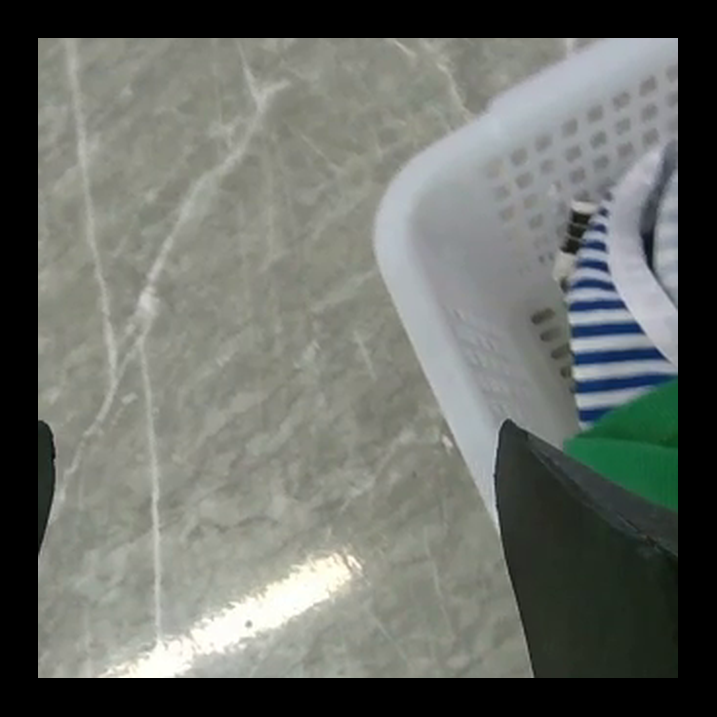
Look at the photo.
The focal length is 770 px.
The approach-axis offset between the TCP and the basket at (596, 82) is 6 inches.
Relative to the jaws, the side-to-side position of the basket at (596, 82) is 4 inches to the right.
